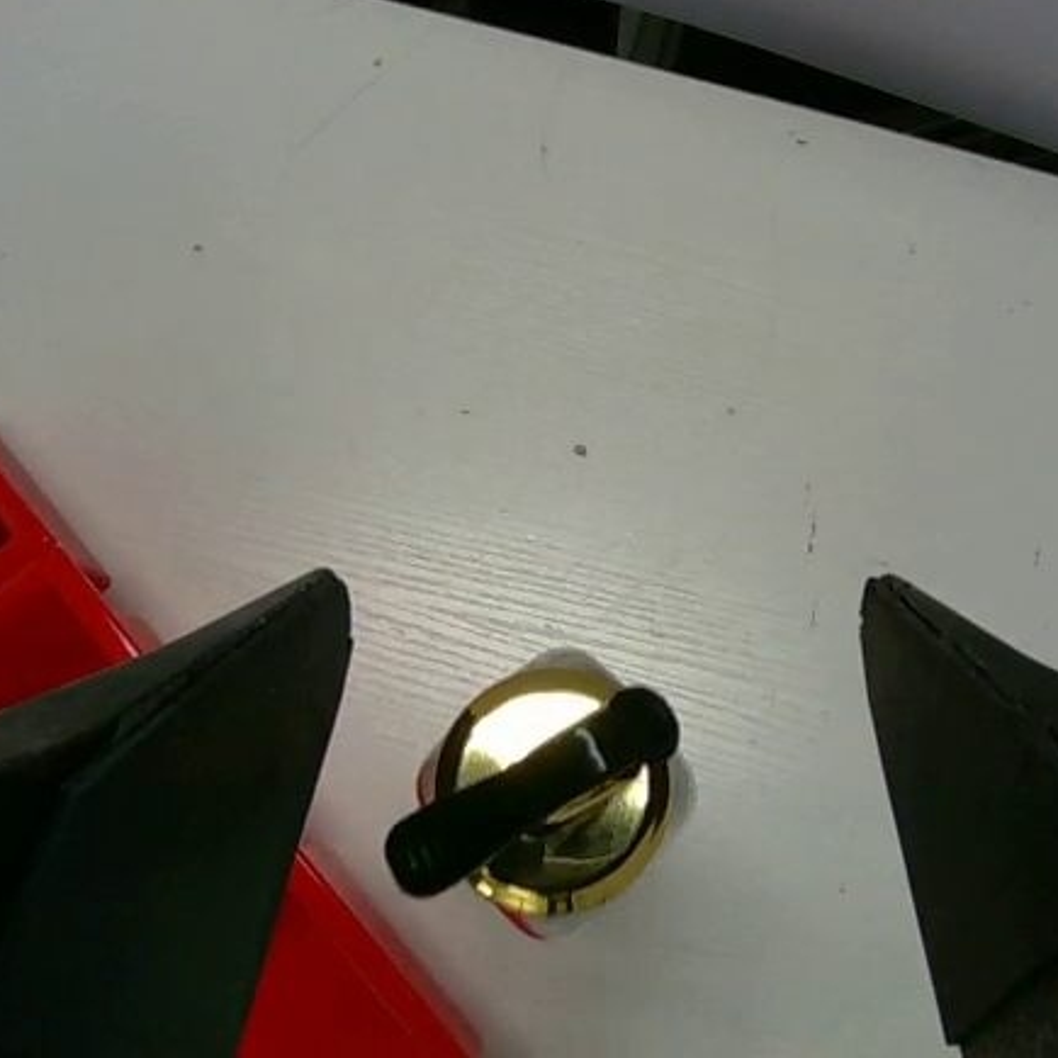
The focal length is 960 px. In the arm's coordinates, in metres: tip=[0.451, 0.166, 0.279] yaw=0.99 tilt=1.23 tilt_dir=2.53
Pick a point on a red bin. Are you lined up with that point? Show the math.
Red bin: pixel (37, 609)
Going straight down, the gripper lands at: (588, 741)
Gap right in the image ≈ -0.193 m
Gap up in the image ≈ 0.036 m
Image right, in the arm's axes = (cos(yaw), sin(yaw)) = (cos(0.99), sin(0.99)) = (0.549, 0.836)
Image up, in the arm's axes = (-sin(yaw), cos(yaw)) = (-0.836, 0.549)
Move = gap right × image right + gap up × image up = -0.193 × (0.549, 0.836) + 0.036 × (-0.836, 0.549) = (-0.136, -0.142) m
Target = tip + move = (0.451, 0.166) + (-0.136, -0.142) = (0.315, 0.024) m
Length of the move = √((-0.136)² + (-0.142)²) = 0.197 m
Lined up (within 0.02 m)? 0.197 ≥ 0.02, so no
